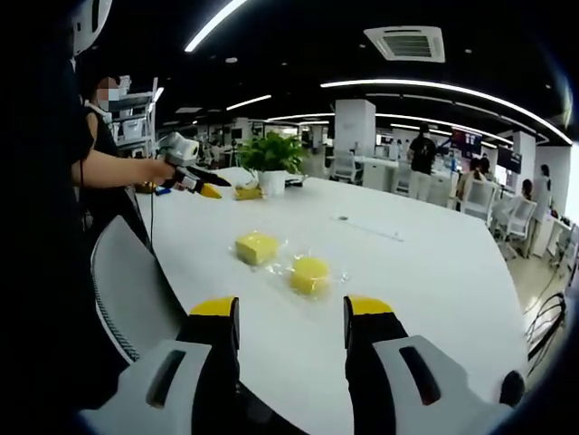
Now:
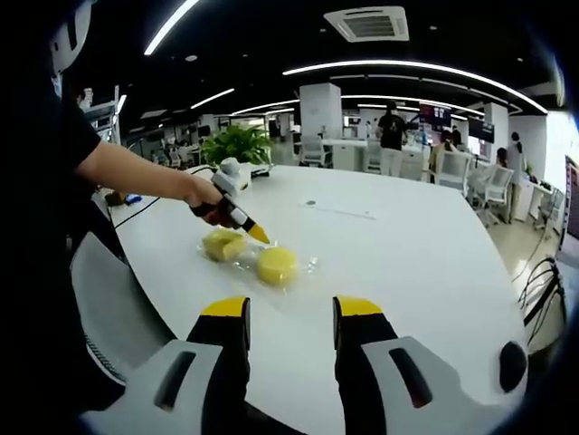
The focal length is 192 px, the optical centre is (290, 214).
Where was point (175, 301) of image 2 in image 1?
[202, 296]
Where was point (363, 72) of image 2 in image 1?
[398, 91]
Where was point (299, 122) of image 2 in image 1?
[333, 136]
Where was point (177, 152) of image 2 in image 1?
[210, 151]
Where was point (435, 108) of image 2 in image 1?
[467, 134]
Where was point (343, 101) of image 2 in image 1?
[377, 119]
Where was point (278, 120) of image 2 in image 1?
[311, 131]
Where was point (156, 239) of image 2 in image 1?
[186, 233]
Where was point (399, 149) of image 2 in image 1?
[428, 173]
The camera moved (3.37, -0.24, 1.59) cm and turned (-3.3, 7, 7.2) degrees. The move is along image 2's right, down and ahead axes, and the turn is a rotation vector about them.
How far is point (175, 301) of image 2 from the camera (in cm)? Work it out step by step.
Match in image 1: (202, 296)
Lens distortion: too large to triangulate
Estimated depth ~ 30.3 cm
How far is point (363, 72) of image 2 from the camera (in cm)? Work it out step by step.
Match in image 1: (398, 91)
Lens distortion: too large to triangulate
Estimated depth ~ 384.6 cm
